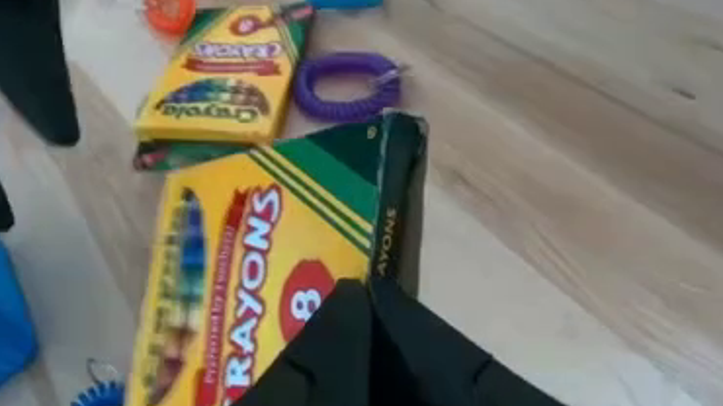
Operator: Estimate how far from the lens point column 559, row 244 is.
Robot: 23.5 centimeters
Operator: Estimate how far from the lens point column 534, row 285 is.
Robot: 22.9 centimeters
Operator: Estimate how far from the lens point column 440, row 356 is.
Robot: 7.6 centimeters
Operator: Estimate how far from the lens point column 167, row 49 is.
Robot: 38.5 centimeters
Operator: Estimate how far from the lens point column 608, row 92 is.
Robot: 26.8 centimeters
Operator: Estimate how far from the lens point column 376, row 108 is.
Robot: 29.7 centimeters
